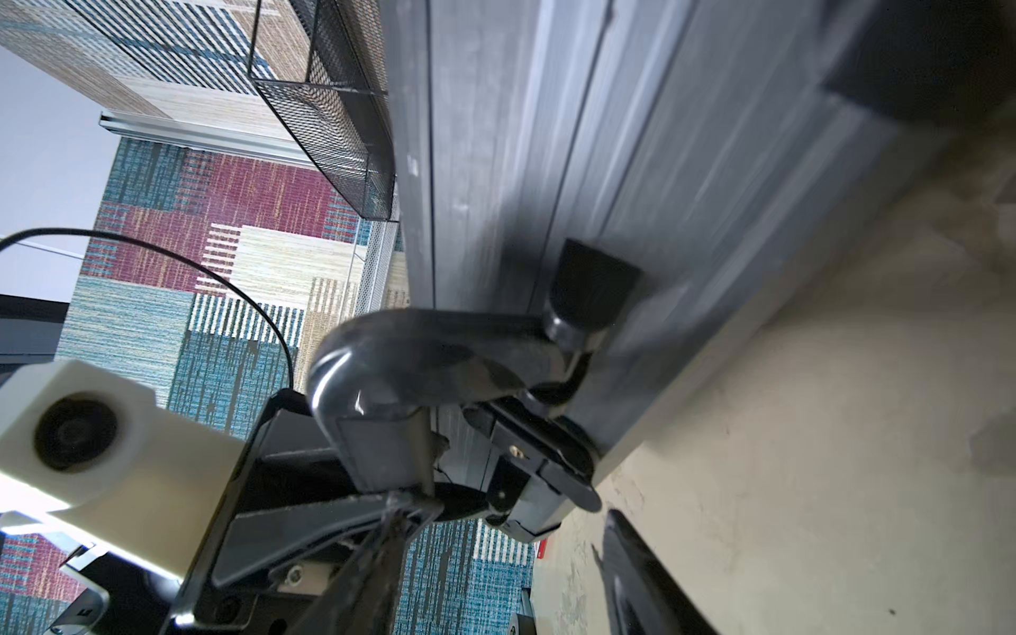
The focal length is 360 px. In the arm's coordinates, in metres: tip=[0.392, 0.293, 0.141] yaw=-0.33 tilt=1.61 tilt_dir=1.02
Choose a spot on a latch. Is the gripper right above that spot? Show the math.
Latch: pixel (536, 459)
Where the gripper would land: (953, 591)
Offset right in the picture ≈ 0.000 m
Offset up in the picture ≈ 0.028 m
Picture right, in the arm's axes = (cos(yaw), sin(yaw)) = (cos(-0.33), sin(-0.33)) = (0.946, -0.324)
Picture up, in the arm's axes = (-sin(yaw), cos(yaw)) = (0.324, 0.946)
Move = offset right × picture right + offset up × picture up = 0.000 × (0.946, -0.324) + 0.028 × (0.324, 0.946) = (0.009, 0.026) m
Target = tip + move = (0.392, 0.293) + (0.009, 0.026) = (0.401, 0.319) m
Distance to move = √(0.009² + 0.026²) = 0.028 m
Lined up (within 0.02 m)? 0.028 ≥ 0.02, so no
